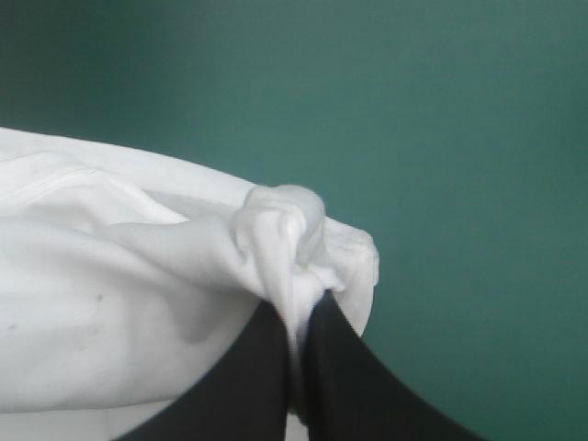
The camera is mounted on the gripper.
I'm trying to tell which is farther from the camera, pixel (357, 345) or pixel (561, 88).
Pixel (561, 88)
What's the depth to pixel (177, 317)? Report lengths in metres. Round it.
Around 0.15m
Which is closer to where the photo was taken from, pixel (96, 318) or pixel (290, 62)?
Pixel (96, 318)
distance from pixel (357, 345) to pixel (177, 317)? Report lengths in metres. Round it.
Around 0.08m
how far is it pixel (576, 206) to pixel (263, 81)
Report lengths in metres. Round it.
Around 0.18m
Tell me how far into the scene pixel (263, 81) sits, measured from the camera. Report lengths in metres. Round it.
Around 0.24m
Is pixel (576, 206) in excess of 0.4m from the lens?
No
